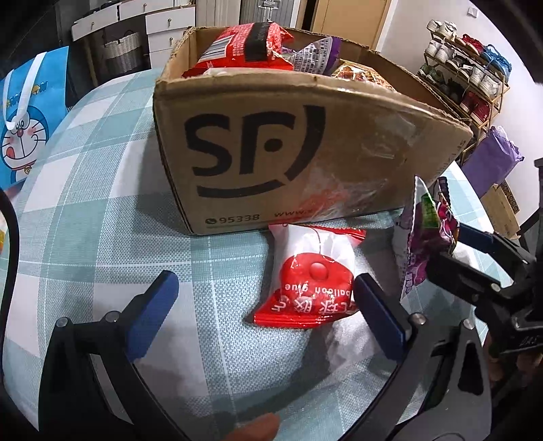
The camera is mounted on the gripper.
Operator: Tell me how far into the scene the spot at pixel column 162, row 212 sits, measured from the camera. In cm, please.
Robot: Somewhere near 17.4 centimeters.
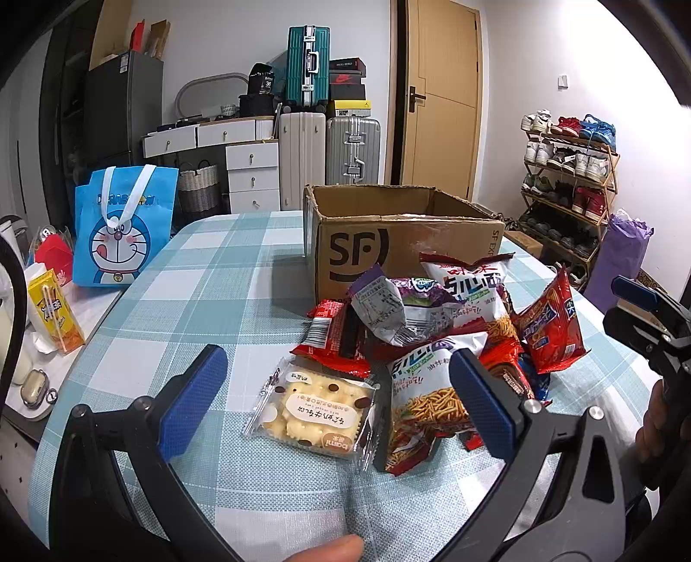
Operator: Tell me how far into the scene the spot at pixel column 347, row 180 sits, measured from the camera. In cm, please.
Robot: Somewhere near 223.4 centimeters.
